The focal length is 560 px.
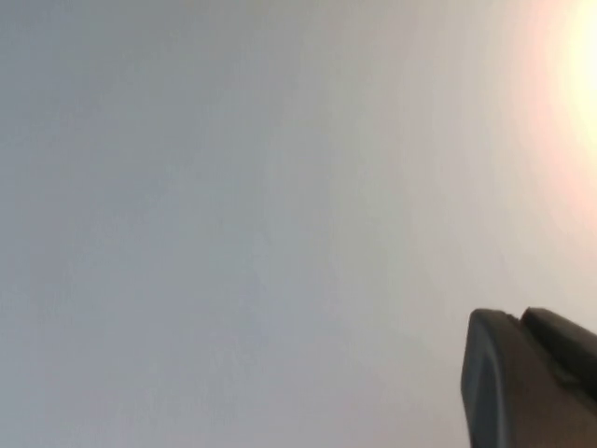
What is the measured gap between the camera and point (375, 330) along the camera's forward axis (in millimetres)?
694

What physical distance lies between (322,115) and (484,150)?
21.4 cm

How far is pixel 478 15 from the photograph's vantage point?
0.699 m

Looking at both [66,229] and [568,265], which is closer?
[66,229]

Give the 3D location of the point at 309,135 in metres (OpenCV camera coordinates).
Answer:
(0.017, -0.121, 0.678)

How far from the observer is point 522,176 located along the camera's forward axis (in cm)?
72.9

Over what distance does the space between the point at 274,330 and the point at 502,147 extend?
0.369 metres

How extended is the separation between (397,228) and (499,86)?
0.729 feet

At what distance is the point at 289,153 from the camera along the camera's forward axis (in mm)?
674

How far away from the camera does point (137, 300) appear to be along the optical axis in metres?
0.650

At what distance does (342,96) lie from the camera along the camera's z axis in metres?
0.684

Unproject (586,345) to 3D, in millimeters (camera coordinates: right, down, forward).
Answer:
(48, 18, 94)

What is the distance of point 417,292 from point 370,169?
0.537 ft

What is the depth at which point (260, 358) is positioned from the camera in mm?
674

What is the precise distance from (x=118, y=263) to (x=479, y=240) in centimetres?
44.1

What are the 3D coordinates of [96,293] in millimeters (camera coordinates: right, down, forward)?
(-224, 64, 642)

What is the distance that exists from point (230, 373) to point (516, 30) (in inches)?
21.55

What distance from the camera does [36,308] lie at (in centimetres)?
63.3

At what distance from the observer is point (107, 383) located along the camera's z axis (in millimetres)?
646
